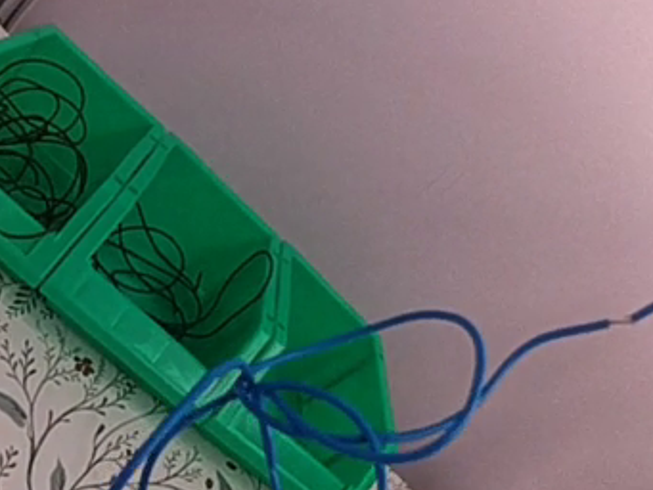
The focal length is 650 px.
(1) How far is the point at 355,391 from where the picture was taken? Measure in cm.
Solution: 49.0 cm.
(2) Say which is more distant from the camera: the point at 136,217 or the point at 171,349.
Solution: The point at 136,217.
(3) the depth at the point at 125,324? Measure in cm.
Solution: 33.9 cm.
